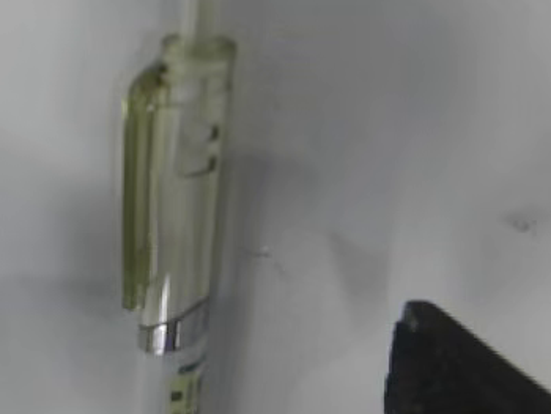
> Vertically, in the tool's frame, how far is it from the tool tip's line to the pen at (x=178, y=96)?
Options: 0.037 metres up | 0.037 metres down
0.037 metres up
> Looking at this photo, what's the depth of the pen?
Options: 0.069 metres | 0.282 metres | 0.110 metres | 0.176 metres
0.110 metres
